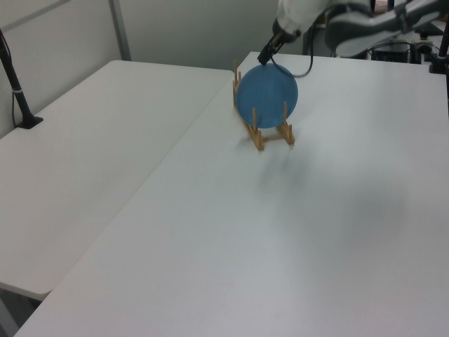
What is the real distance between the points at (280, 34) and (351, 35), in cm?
21.2
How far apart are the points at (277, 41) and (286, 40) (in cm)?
2.8
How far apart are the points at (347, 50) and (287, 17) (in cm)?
16.3
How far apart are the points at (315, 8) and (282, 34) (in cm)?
14.2
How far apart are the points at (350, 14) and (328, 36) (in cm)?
6.1
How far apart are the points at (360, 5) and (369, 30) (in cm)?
6.2
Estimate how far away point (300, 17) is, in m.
0.956
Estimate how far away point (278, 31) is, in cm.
104.8
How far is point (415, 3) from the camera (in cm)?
83.8
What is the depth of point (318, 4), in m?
0.903
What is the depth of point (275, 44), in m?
1.086
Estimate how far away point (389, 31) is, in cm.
88.0
